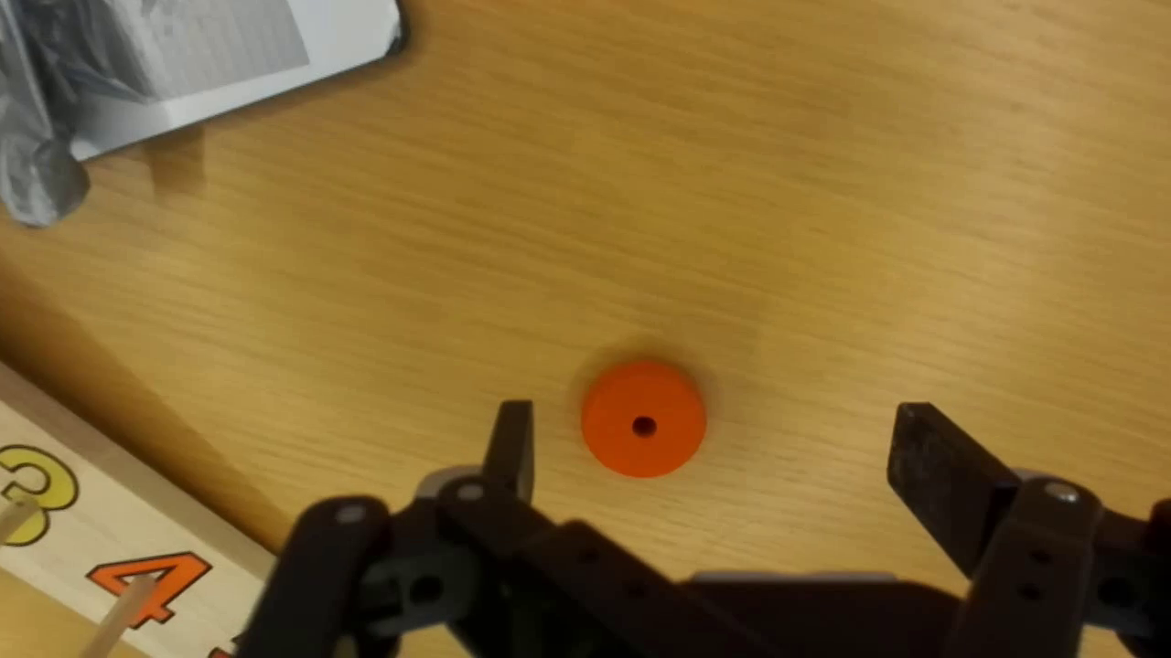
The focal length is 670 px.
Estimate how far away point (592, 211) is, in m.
0.188
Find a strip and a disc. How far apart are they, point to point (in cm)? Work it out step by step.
Strip: at (101, 513), depth ≈ 20.3 cm
Disc: at (644, 401), depth ≈ 19.8 cm
Difference in the image plane ≈ 16.8 cm
Depth difference = 20.3 − 19.8 = 0.5 cm
Total distance = √(difference in the image plane² + depth difference²) = √(16.8² + 0.5²) = 16.8 cm
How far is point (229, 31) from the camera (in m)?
0.167
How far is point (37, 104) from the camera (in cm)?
15.7
